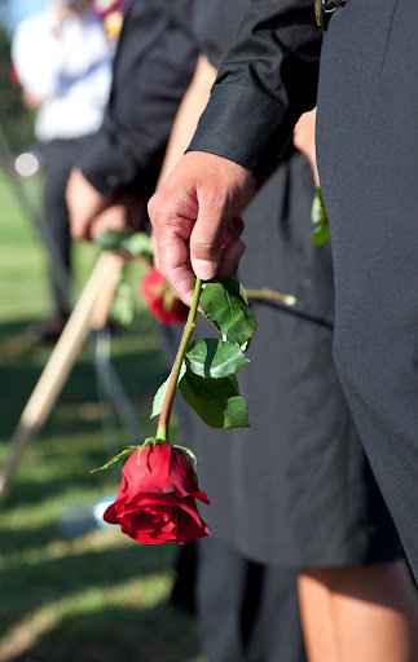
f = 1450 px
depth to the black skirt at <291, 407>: 178 cm
